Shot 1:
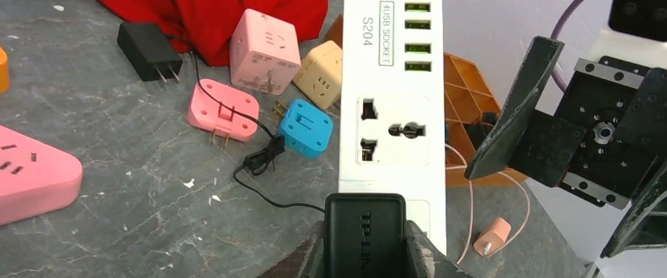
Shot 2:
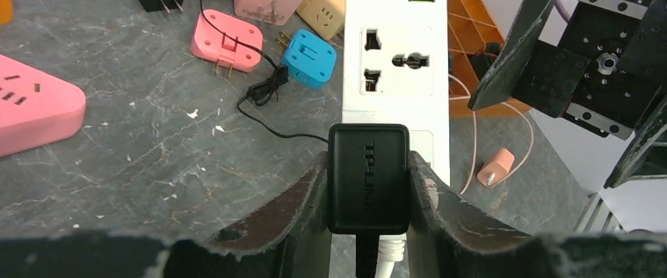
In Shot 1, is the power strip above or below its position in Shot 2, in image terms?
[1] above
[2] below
2
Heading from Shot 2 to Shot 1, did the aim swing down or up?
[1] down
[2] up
2
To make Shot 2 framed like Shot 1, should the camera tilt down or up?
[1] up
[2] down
1
